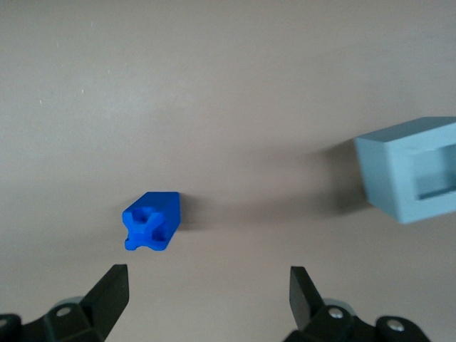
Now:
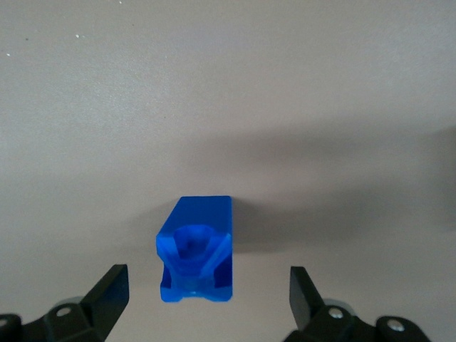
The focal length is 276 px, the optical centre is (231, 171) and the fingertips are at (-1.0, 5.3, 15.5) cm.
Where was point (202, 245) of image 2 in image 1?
[148, 218]
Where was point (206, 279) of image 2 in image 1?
[147, 235]
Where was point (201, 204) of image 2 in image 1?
[156, 196]
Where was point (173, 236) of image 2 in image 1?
[131, 212]
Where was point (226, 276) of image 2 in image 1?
[162, 235]
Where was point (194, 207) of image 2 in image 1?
[152, 198]
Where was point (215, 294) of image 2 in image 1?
[154, 244]
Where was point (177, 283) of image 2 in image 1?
[133, 238]
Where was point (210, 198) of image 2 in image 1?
[165, 193]
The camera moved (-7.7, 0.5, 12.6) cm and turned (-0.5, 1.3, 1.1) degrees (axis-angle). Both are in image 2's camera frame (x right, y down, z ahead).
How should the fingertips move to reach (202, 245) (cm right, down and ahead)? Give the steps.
In image 1: (148, 218)
Lens distortion: small
Corrected for the turn = (148, 218) rotated by (0.5, -1.3, -1.1) degrees = (142, 218)
Disparity in x = 142 − 202 = -60 px
Pixels from centre = 142 − 231 = -89 px
Depth = (focal length × move right − pixels from centre × move ahead) ÷ disparity = (276 × (-7.7) − (-89) × 12.6) ÷ (-60) = (-2125.2 − (-1121.4)) ÷ (-60) = -1003.8 ÷ (-60) = 16.7 cm
Right of the camera = (x − centre x) × depth ÷ focal length = (202 − 231) × 16.7 ÷ 276 = -1.8 cm
Down from the camera = (y − centre y) × depth ÷ focal length = (245 − 171) × 16.7 ÷ 276 = 4.5 cm
From the fingertips = (right, down, depth) − fingertips = (-1.8, 4.5, 16.7) − (-1.0, 5.3, 15.5) = (-0.8, -0.8, 1.2) cm
Between the fingers? maybe
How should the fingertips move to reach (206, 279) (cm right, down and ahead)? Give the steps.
In image 1: (147, 235)
Lens distortion: small
Corrected for the turn = (147, 235) rotated by (0.5, -1.3, -1.1) degrees = (142, 235)
Disparity in x = 142 − 206 = -64 px
Pixels from centre = 142 − 231 = -89 px
Depth = (focal length × move right − pixels from centre × move ahead) ÷ disparity = (276 × (-7.7) − (-89) × 12.6) ÷ (-64) = (-2125.2 − (-1121.4)) ÷ (-64) = -1003.8 ÷ (-64) = 15.7 cm
Right of the camera = (x − centre x) × depth ÷ focal length = (206 − 231) × 15.7 ÷ 276 = -1.4 cm
Down from the camera = (y − centre y) × depth ÷ focal length = (279 − 171) × 15.7 ÷ 276 = 6.1 cm
From the fingertips = (right, down, depth) − fingertips = (-1.4, 6.1, 15.7) − (-1.0, 5.3, 15.5) = (-0.4, 0.8, 0.2) cm
Between the fingers? yes
